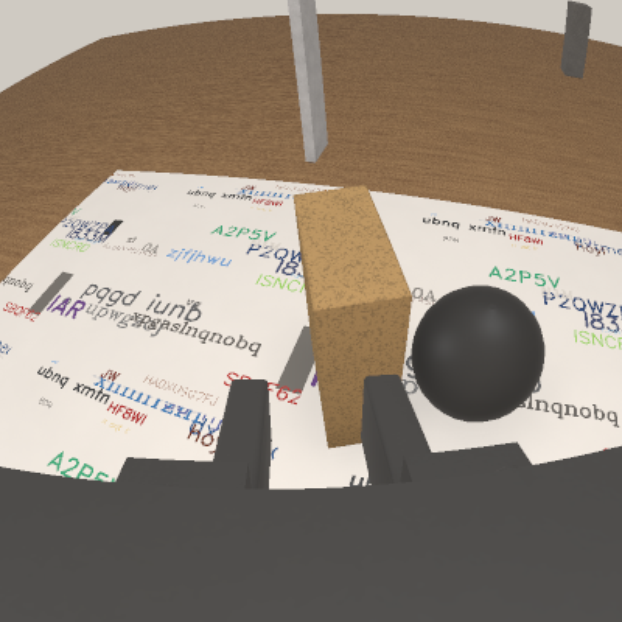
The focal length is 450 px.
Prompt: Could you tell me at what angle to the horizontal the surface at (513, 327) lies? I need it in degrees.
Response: 23 degrees

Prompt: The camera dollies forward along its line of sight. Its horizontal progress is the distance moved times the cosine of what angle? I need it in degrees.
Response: 47 degrees

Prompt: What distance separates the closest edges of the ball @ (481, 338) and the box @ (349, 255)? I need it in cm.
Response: 1.3 centimeters

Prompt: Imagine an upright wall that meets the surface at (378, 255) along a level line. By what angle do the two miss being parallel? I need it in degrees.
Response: 90 degrees

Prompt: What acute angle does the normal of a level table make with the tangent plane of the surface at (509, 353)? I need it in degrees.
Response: 52 degrees

